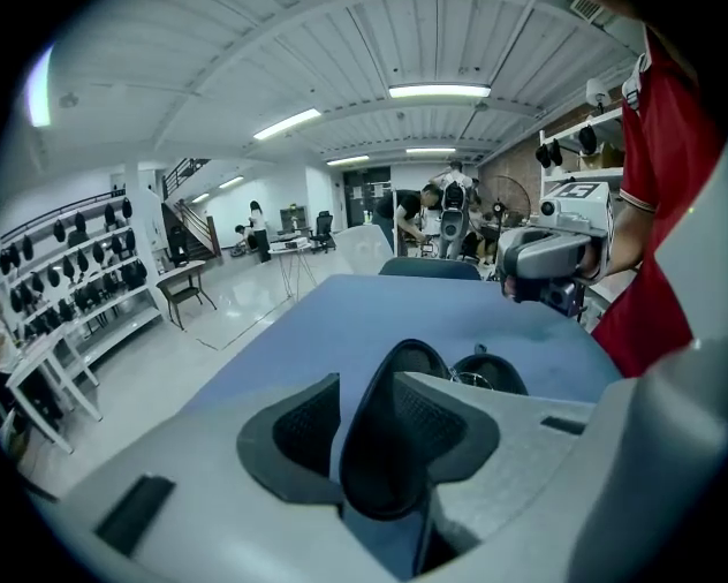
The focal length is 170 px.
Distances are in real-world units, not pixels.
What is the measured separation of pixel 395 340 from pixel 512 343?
0.187 metres

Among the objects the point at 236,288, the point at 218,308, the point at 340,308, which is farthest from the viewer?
the point at 236,288

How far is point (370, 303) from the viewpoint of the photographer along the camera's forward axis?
365 mm

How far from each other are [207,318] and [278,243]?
4.676 ft

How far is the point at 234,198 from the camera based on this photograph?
428.8 centimetres

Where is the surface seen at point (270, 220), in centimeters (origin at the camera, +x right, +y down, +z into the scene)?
(-281.4, -211.5, 464.5)

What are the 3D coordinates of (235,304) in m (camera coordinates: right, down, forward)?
(-1.831, 0.193, 2.166)

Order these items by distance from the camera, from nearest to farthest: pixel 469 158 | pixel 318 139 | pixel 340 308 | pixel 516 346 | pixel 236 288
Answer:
pixel 516 346 < pixel 340 308 < pixel 236 288 < pixel 318 139 < pixel 469 158

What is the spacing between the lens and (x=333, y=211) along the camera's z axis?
5.256 meters

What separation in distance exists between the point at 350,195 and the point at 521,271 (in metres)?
6.100

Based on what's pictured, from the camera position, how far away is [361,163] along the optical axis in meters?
4.757

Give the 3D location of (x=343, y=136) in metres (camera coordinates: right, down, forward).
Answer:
(-0.507, -3.779, 3.389)

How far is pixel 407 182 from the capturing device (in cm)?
499.9

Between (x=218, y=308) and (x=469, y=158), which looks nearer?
(x=218, y=308)

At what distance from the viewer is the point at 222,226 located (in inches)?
183.40

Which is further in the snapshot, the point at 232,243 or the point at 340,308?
the point at 232,243

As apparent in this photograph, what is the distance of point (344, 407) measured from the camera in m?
0.169

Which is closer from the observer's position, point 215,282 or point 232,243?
point 215,282

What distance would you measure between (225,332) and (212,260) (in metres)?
4.160

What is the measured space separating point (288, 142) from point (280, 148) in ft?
1.140

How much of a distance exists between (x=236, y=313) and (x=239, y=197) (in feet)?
14.791

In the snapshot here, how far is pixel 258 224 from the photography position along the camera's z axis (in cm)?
389.3

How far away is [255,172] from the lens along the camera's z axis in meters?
3.973
